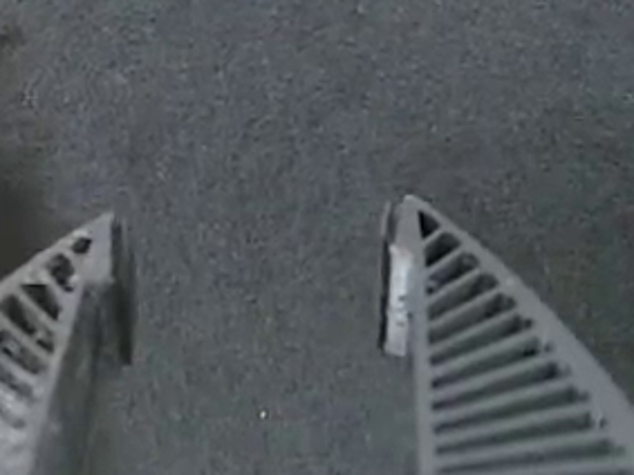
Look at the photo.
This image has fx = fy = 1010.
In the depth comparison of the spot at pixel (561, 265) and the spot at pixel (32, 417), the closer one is the spot at pixel (32, 417).
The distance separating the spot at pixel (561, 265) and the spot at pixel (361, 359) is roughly 47mm.
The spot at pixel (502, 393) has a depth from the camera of 103mm.
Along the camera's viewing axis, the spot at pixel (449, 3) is 252mm out.
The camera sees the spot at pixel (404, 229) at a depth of 127mm.
